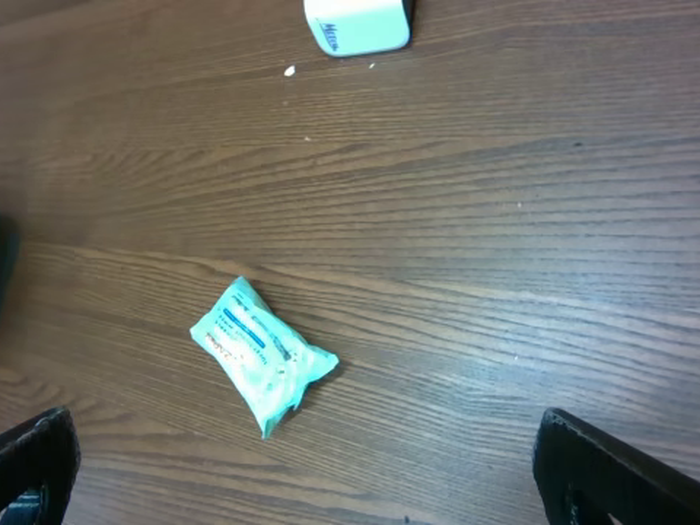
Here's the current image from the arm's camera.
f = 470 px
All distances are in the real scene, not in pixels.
pixel column 468, row 393 / pixel column 153, row 276 distance:
0.33 m
deeper of pixel column 468, row 393 and pixel column 314, row 261:
pixel column 314, row 261
farther object (pixel column 113, row 26 | pixel column 557, row 422):
pixel column 113, row 26
